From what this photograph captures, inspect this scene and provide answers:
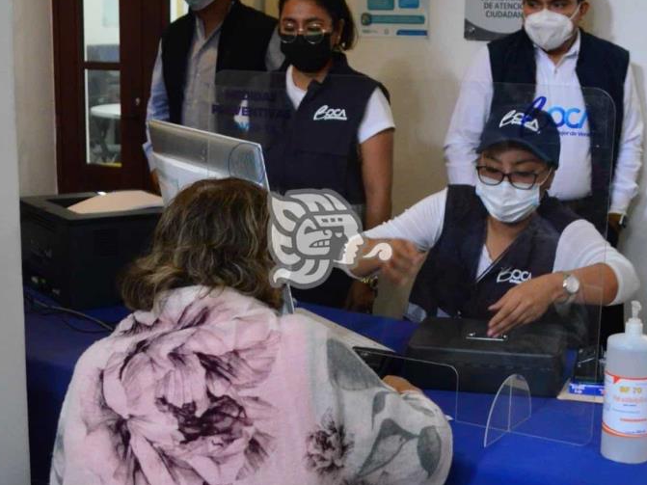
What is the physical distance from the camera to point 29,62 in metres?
4.41

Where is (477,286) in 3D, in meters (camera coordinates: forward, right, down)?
(1.70, 0.29, 0.08)

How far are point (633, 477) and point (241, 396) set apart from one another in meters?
0.59

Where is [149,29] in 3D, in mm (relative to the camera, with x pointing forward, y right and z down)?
(4291, -813, -998)

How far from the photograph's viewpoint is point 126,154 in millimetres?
4478

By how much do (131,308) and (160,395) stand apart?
199mm

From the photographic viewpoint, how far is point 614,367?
1.36m

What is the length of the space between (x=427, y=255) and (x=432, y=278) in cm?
4

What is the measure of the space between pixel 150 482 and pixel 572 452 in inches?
25.7

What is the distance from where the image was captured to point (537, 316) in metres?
1.60

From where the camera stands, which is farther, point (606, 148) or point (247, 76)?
point (247, 76)

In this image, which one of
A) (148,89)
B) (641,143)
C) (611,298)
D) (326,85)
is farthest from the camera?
(148,89)

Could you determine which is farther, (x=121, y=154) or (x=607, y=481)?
(x=121, y=154)

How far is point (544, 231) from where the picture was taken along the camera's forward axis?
160cm

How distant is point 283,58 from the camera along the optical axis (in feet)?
9.14

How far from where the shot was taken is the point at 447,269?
1736mm

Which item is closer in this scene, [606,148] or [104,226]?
[606,148]

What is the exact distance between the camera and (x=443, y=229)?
5.68 ft

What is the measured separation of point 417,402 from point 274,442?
26cm

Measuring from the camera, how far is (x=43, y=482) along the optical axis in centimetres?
189

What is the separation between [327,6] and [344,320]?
0.98 metres

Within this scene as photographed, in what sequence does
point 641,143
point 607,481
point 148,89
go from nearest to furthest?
1. point 607,481
2. point 641,143
3. point 148,89

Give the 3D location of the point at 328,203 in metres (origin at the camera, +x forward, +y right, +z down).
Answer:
(1.72, 0.01, -0.07)
